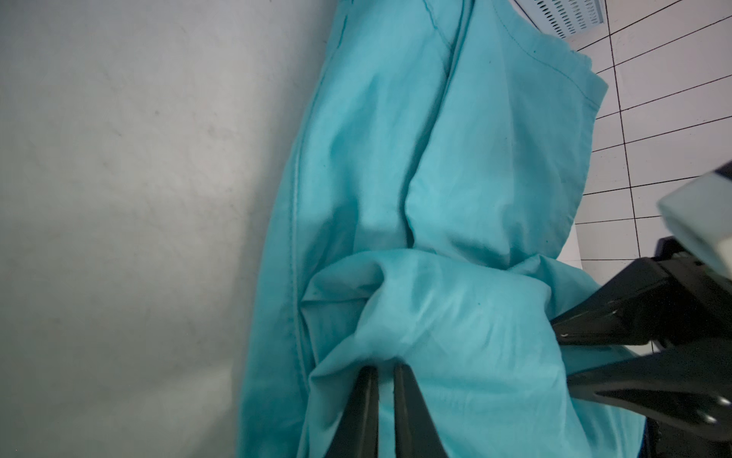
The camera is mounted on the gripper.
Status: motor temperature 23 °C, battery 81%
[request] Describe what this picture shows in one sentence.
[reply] A piece of turquoise cloth lies partly folded on a pale surface, with black gripper fingers reaching in at the bottom and right and a white tiled area in the upper right.
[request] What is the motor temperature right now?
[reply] The motor temperature is 23 °C.
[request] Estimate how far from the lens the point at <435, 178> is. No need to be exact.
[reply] 5 inches
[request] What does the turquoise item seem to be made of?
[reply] It seems to be made of woven fabric.
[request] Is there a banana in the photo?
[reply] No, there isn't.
